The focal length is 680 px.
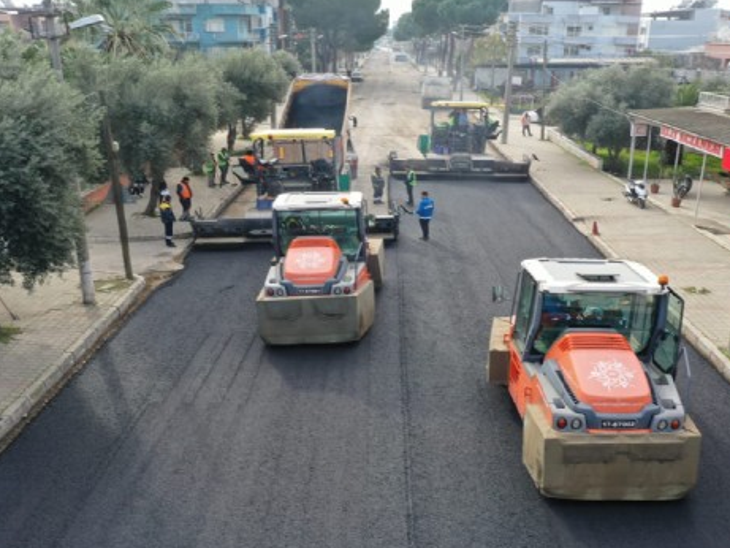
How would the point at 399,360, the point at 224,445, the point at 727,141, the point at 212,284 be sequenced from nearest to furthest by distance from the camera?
1. the point at 224,445
2. the point at 399,360
3. the point at 212,284
4. the point at 727,141

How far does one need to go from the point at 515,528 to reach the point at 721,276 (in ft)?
37.0

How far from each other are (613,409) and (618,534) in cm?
137

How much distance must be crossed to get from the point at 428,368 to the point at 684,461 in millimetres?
4749

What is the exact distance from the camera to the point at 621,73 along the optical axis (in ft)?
102

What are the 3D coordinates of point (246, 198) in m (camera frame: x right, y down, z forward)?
(-4.47, -2.84, 25.97)

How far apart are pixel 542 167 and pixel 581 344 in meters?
23.6

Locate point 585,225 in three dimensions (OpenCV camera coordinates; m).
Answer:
(6.84, -1.50, 20.94)

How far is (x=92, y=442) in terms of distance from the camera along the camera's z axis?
9.69 meters

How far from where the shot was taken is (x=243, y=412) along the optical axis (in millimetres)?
10342

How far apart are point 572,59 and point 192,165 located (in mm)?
66094

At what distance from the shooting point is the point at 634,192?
2358cm

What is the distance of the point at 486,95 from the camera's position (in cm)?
6789

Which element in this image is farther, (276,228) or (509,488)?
(276,228)

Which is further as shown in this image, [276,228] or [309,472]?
[276,228]

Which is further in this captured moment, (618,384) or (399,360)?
(399,360)

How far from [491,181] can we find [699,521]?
2128 centimetres

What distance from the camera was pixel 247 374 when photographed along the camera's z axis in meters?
11.6

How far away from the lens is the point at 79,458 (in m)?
9.31

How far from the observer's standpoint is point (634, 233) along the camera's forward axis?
20.1 metres

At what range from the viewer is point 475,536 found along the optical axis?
297 inches

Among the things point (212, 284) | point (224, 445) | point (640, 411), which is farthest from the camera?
point (212, 284)

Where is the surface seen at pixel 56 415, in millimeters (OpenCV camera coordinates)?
(-4667, 2145, 10500)
